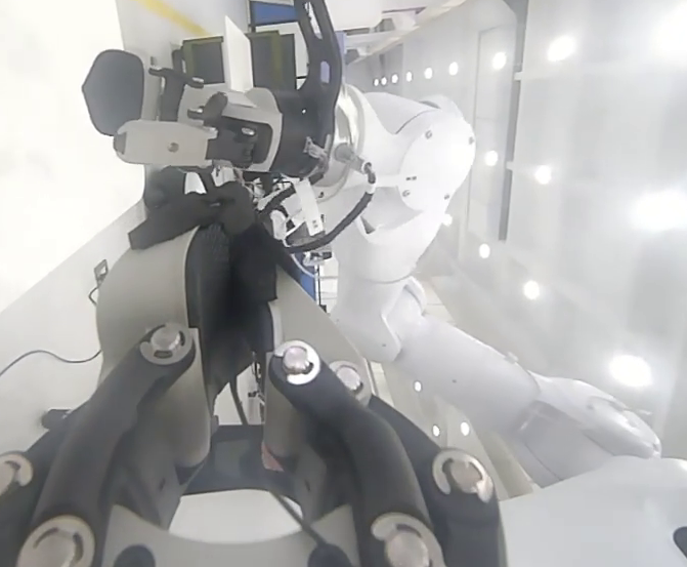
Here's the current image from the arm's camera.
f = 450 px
[request] Depth of the point at (566, 239) from the viewer?
[reply] around 5.66m
[request] Compute the depth of the point at (172, 75) in camera coordinates.
[reply] around 0.28m
[request] Which of the point at (369, 196) or the point at (681, 110) is the shorter distance from the camera?
[reply] the point at (369, 196)
[request] Pick the farther one: the point at (438, 8) or the point at (92, 250).
[reply] the point at (438, 8)
[request] Distance from camera to the point at (663, 140): does it exceed 3m? Yes or no?
[reply] yes
[request] Distance of the point at (438, 8) relative to the point at (92, 250)?
[reply] around 6.16m
